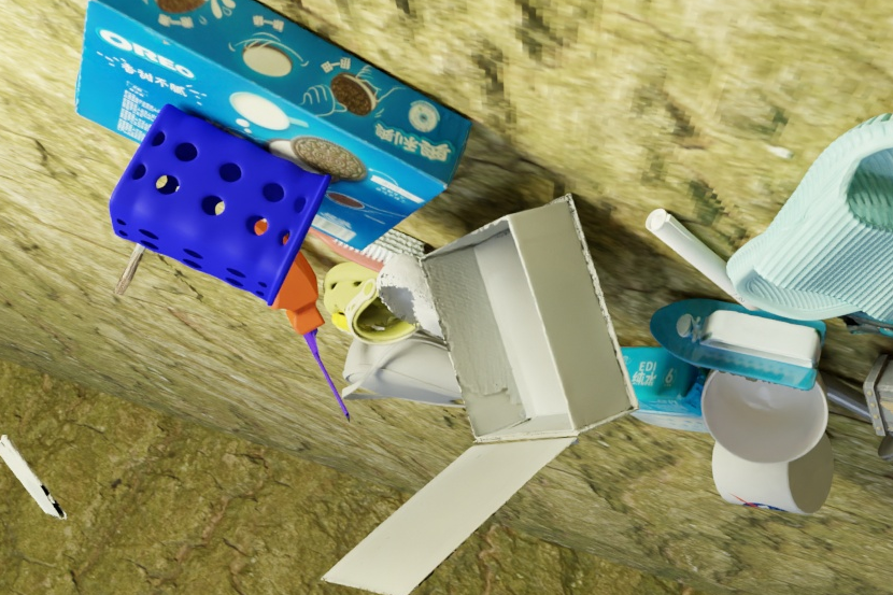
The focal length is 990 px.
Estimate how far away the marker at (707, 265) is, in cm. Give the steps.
Opposite edges: (646, 217), (756, 308)
Physical size across the line of sight ≈ 10.3 cm
Size in the image = sqrt((756 - 646)^2 + (308 - 217)^2) = 143 px
Depth = focal length * physical size / size in the image = 990 * 10.3 / 143 = 71.3 cm
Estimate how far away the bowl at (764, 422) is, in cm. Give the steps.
Opposite edges: (702, 415), (828, 415)
Physical size across the line of sight ≈ 10.7 cm
Size in the image = 828 - 702 = 126 px
Depth = focal length * physical size / size in the image = 990 * 10.7 / 126 = 84.1 cm
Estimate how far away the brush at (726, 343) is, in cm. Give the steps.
Opposite edges: (650, 320), (819, 358)
Physical size across the line of sight ≈ 13.5 cm
Size in the image = sqrt((819 - 650)^2 + (358 - 320)^2) = 173 px
Depth = focal length * physical size / size in the image = 990 * 13.5 / 173 = 77.3 cm
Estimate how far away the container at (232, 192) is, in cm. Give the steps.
Opposite edges: (127, 163), (301, 244)
Physical size across the line of sight ≈ 12.7 cm
Size in the image = sqrt((301 - 127)^2 + (244 - 163)^2) = 192 px
Depth = focal length * physical size / size in the image = 990 * 12.7 / 192 = 65.5 cm
